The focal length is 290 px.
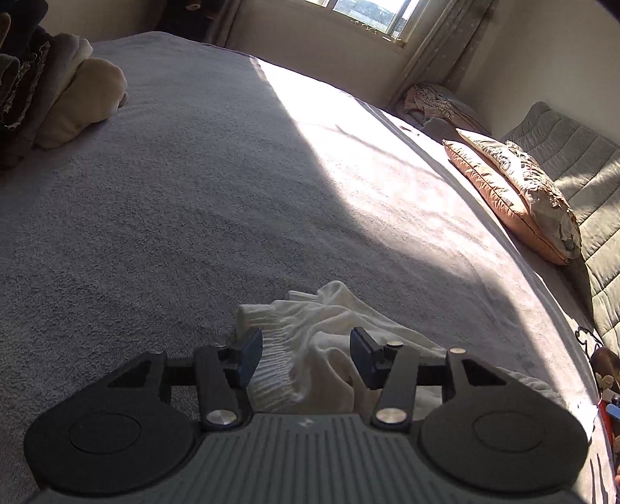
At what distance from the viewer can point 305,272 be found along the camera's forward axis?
0.267 m

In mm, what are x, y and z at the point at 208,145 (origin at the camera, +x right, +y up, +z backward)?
(-131, 159, -353)

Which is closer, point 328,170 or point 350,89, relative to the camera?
point 328,170

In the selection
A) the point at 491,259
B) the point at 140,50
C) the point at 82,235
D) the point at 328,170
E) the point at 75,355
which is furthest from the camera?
the point at 140,50

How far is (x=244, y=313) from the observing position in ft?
0.637

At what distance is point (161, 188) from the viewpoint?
26.2cm

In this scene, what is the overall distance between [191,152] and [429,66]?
233.7cm

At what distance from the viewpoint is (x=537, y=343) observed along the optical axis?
38.3cm

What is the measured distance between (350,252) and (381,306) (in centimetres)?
7.2

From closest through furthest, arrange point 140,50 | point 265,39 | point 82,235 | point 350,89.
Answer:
point 82,235 < point 140,50 < point 265,39 < point 350,89

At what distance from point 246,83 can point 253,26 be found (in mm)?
1724

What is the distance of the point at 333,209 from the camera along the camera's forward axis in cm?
36.8

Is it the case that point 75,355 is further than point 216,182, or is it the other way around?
point 216,182

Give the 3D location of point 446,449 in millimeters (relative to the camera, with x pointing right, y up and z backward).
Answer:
(29, -38, -44)

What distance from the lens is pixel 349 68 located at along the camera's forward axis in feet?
6.343

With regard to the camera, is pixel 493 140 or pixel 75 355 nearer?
pixel 75 355

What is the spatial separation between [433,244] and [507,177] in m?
0.621

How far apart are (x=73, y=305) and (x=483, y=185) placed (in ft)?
3.556

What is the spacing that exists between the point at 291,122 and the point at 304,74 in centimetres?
189.6

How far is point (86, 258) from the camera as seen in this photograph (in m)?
0.176

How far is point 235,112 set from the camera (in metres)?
0.475

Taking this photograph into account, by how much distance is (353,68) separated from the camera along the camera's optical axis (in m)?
1.937

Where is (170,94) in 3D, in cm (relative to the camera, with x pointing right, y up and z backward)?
(-25.8, 32.4, -44.1)
